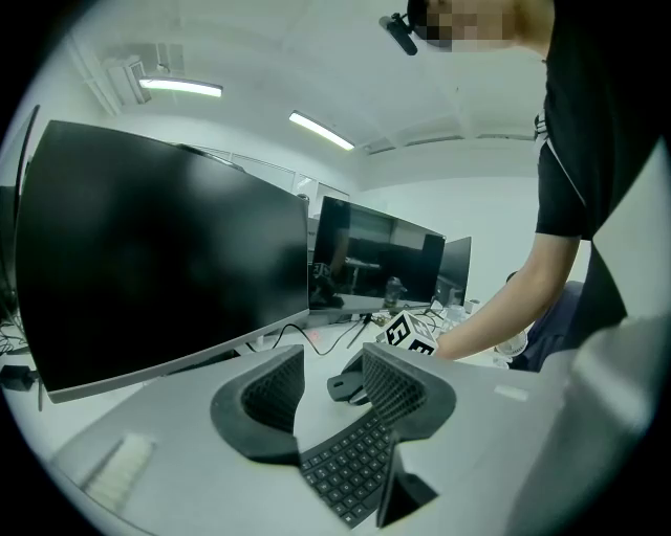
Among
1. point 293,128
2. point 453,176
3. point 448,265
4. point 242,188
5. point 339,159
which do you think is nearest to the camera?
point 242,188

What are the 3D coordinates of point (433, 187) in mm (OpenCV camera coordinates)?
(1788, -1460, 2457)

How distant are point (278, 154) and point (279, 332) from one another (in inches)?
125.66

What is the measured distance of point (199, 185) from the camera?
0.181 metres

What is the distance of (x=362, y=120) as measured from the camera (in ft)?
7.716

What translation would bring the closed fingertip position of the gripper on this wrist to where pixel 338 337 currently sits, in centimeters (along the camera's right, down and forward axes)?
(-0.1, 20.7, 44.3)

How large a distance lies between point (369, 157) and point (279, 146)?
235.6 cm

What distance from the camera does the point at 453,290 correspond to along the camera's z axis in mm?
683

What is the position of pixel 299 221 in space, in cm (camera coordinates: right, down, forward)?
(-9.7, -12.0, 40.0)

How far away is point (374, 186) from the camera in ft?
11.291

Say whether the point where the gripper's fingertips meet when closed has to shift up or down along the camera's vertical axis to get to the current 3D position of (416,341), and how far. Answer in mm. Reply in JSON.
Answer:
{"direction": "down", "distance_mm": 64}

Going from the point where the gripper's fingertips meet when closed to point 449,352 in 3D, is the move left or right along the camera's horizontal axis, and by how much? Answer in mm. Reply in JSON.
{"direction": "right", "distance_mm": 195}

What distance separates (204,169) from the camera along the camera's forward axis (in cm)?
18.2

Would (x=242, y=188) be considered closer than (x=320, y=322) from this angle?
Yes

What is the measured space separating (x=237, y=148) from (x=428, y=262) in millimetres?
3197

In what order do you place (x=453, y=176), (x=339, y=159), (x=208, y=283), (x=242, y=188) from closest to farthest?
(x=208, y=283) → (x=242, y=188) → (x=453, y=176) → (x=339, y=159)

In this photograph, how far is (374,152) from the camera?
349.4cm

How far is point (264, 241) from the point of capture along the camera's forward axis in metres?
0.306

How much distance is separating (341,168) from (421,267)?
11.760ft

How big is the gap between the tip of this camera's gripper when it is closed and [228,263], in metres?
0.238

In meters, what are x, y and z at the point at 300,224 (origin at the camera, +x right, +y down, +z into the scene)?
(-0.095, -0.113, 0.405)

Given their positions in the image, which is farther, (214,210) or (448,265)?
(448,265)

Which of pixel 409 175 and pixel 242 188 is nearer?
pixel 242 188

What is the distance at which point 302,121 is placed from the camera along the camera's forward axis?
184.0cm

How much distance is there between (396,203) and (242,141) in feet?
10.248

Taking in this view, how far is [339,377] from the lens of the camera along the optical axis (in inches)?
11.72

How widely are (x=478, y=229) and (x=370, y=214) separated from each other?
2.548 metres
